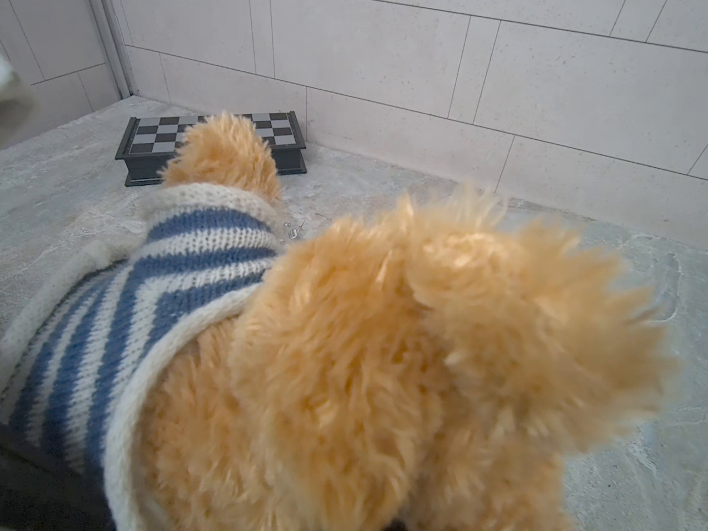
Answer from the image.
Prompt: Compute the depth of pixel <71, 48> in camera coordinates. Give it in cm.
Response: approx. 67.0 cm

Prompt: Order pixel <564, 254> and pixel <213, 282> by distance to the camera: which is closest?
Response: pixel <564, 254>

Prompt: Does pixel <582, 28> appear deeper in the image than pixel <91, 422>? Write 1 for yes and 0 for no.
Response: 1

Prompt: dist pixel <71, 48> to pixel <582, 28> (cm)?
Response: approx. 80.4 cm

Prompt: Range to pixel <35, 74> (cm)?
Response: approx. 63.3 cm

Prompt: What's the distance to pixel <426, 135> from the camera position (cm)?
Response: approx. 58.9 cm

